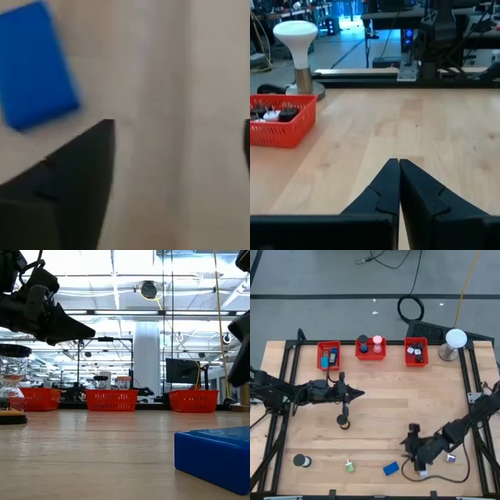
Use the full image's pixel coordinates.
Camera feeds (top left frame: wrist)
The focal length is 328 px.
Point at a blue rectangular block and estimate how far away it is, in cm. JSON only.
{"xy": [29, 65], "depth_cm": 15.3}
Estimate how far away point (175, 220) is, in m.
0.14
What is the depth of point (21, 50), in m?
0.16
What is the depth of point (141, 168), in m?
0.15
